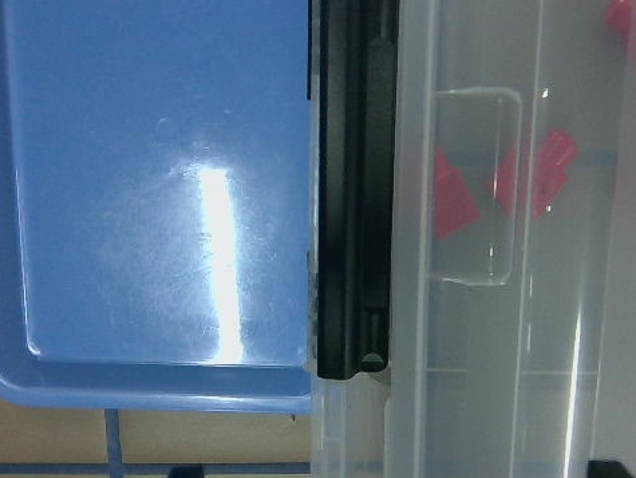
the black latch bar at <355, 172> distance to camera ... 11 inches.
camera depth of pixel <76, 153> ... 17 inches.
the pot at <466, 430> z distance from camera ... No pot in view.
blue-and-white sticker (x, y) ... Blue-and-white sticker not visible.
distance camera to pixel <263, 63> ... 17 inches.
